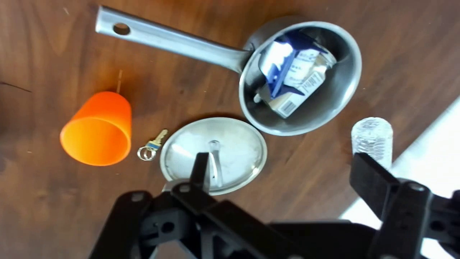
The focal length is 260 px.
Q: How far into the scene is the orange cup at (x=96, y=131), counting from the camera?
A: ~37 cm
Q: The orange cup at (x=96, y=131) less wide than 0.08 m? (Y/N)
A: N
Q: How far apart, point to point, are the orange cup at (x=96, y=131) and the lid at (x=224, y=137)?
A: ~19 cm
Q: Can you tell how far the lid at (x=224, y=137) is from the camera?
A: ~45 cm
